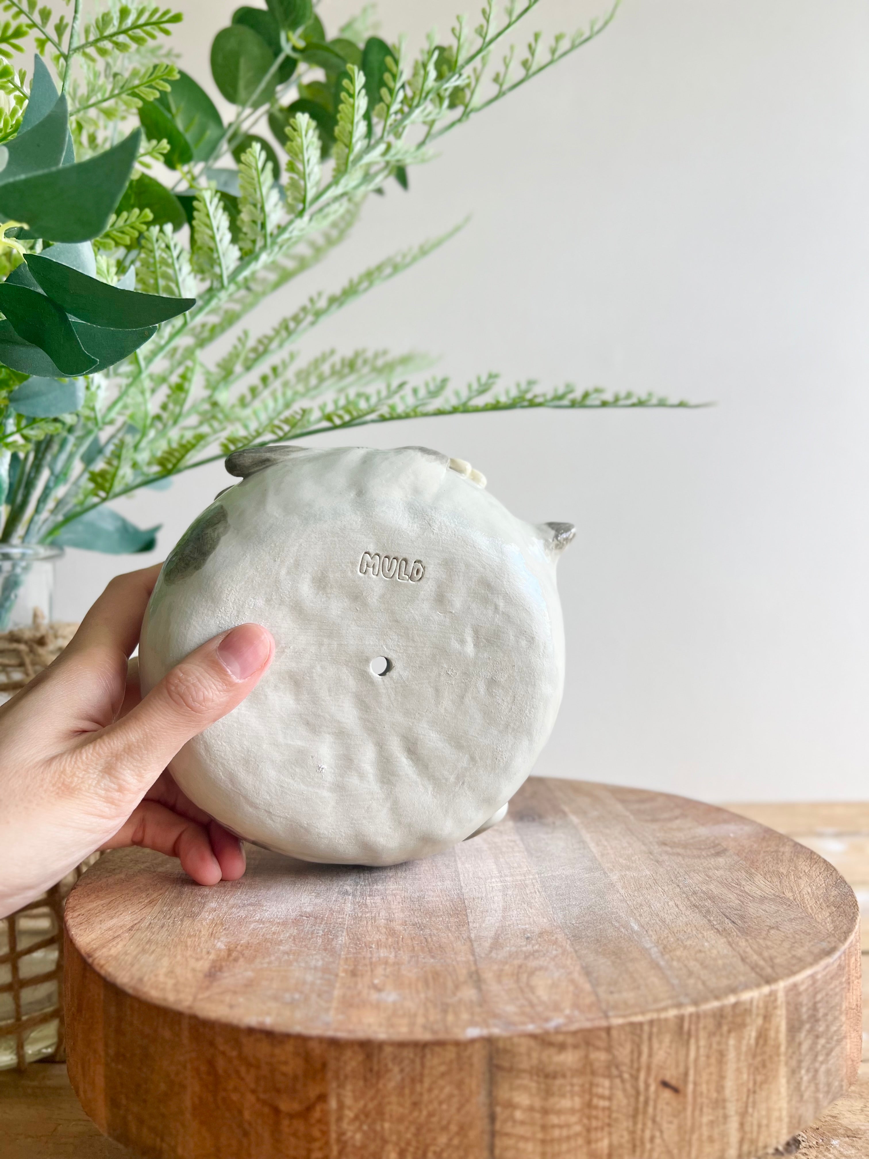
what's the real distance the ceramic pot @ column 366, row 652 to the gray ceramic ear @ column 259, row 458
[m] 0.073 m.
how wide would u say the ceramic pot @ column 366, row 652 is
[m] 0.124 m.
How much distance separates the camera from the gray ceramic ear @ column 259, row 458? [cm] 44.1 cm.
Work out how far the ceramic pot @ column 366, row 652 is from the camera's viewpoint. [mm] 416 mm.
